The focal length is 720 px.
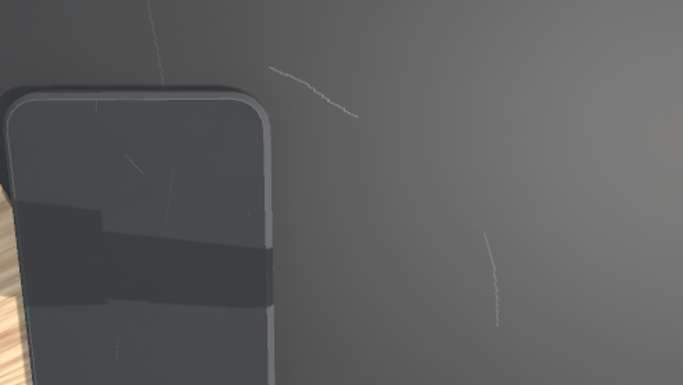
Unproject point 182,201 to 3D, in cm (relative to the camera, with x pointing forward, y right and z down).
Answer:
(21.0, -4.7, 0.3)

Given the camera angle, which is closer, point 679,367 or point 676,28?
point 676,28

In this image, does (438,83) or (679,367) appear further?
(679,367)

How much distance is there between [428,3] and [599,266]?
0.10 metres

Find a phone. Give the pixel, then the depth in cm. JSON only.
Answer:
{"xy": [146, 259], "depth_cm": 21.4}

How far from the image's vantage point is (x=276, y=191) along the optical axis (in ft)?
0.72

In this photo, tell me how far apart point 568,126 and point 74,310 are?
0.16 meters

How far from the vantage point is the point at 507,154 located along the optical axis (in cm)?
22.2

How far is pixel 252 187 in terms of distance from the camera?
0.690 ft

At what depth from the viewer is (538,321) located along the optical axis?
9.37 inches

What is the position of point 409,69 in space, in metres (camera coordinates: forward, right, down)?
(0.213, 0.020, -0.036)

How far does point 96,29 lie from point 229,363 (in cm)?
10.8

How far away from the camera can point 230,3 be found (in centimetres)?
20.4

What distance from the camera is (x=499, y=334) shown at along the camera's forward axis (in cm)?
23.8

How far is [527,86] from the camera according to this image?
0.711ft

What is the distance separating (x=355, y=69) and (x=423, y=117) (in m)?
0.03

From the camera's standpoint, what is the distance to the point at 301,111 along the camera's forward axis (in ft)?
0.70
